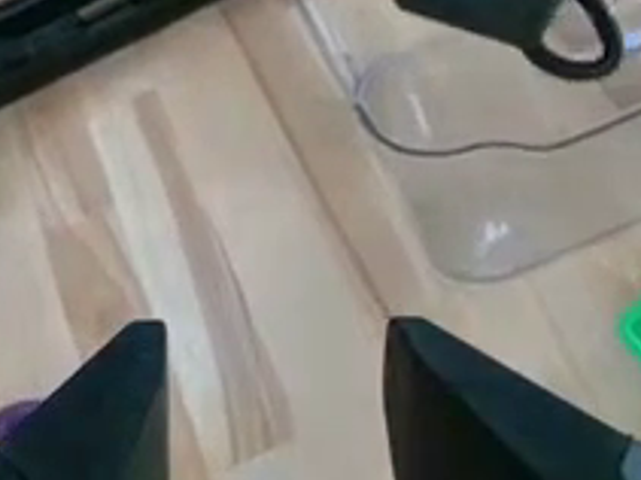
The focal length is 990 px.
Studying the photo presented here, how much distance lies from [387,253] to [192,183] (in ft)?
0.382

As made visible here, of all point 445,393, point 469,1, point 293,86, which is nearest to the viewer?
point 445,393

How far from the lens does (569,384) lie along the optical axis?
414 millimetres

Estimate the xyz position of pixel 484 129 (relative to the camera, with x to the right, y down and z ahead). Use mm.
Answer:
(78, -55, 494)

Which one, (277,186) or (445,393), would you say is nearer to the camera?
(445,393)

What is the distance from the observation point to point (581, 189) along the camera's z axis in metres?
0.462

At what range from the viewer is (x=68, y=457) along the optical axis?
2.83 inches

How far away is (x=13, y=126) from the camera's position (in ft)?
1.895

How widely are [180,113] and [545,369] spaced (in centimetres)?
24.8

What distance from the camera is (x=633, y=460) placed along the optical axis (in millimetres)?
76

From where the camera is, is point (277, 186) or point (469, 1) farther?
point (277, 186)

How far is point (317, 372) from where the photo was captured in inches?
17.36

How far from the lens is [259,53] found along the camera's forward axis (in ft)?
1.843

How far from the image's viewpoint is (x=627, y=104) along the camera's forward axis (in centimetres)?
48.3

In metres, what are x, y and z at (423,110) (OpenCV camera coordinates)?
(0.051, -0.066, 0.511)

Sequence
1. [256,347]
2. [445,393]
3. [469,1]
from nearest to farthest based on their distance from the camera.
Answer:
[445,393]
[469,1]
[256,347]

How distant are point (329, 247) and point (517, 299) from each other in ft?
0.299

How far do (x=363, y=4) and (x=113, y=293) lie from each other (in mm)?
217

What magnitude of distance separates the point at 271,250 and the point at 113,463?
16.23 inches

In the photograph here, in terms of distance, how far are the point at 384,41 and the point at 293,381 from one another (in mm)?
204

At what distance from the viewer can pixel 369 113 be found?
517 mm

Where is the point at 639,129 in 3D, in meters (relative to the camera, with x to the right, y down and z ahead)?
(0.145, -0.052, 0.474)
